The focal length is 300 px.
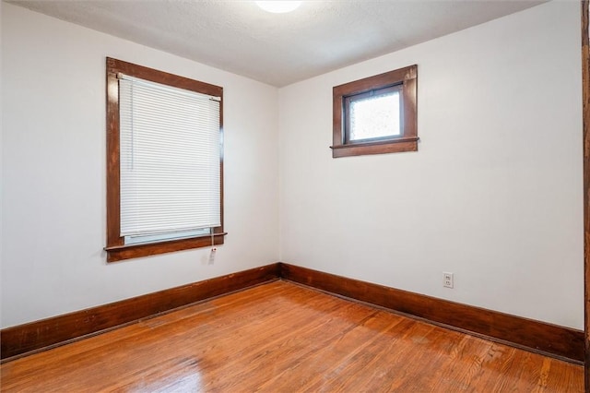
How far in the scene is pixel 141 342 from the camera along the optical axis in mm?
2252

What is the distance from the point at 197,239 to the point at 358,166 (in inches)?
70.2

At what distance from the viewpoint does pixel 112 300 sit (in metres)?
2.50

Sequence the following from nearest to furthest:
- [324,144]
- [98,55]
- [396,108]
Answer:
[98,55], [396,108], [324,144]

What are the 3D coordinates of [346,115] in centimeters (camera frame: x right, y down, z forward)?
(55, -86, 324)

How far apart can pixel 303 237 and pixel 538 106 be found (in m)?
2.47

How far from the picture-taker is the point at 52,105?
7.28 ft

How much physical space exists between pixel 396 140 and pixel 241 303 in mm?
2165

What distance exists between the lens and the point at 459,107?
2453mm

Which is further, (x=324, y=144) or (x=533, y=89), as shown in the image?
(x=324, y=144)

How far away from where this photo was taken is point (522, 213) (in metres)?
2.18

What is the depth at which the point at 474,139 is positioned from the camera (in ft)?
7.79

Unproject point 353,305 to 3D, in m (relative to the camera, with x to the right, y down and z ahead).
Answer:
(0.57, 1.07, 2.98)

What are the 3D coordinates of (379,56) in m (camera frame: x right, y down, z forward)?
(0.81, -1.34, 2.91)

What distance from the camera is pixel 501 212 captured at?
2.26 m

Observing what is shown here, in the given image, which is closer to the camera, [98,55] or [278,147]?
[98,55]

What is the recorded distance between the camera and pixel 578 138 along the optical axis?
1963 mm

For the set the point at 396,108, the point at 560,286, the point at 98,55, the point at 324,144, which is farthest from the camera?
the point at 324,144

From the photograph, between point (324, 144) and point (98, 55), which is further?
point (324, 144)

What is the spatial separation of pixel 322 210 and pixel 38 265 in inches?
98.9

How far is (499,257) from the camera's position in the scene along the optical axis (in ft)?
7.47

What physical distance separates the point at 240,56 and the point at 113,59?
3.50 ft

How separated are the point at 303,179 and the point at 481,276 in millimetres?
2021
